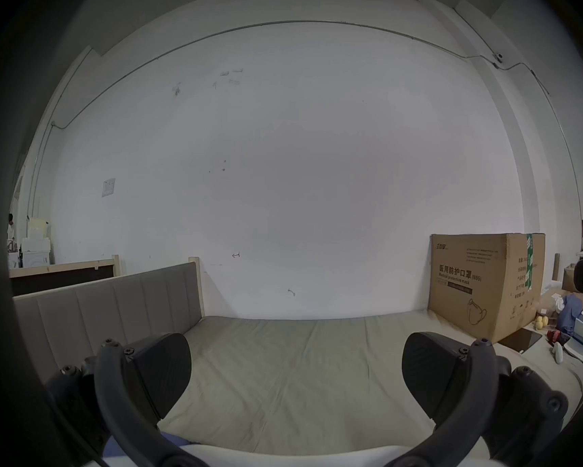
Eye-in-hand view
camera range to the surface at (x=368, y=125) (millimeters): 1076
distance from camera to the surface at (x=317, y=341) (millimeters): 780
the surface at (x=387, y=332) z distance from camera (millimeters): 788
